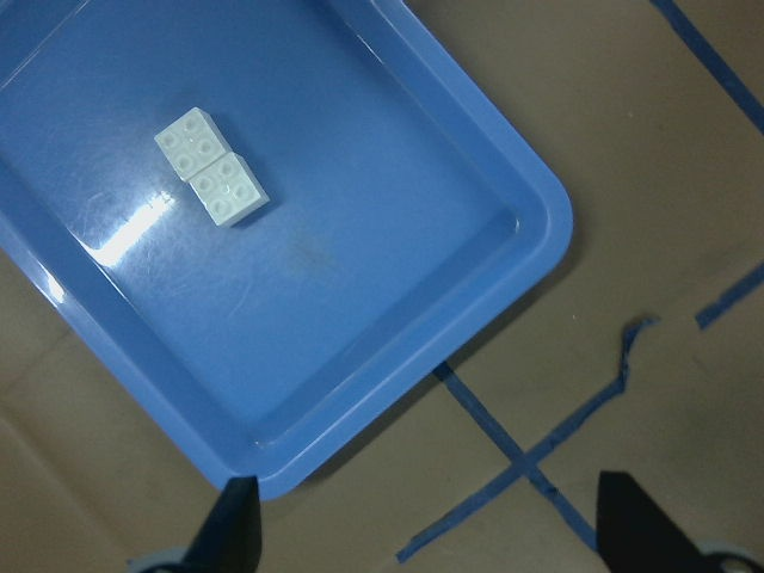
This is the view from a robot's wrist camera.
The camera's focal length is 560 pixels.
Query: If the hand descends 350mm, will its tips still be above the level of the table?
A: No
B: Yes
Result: A
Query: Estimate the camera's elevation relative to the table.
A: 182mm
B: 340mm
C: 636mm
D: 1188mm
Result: B
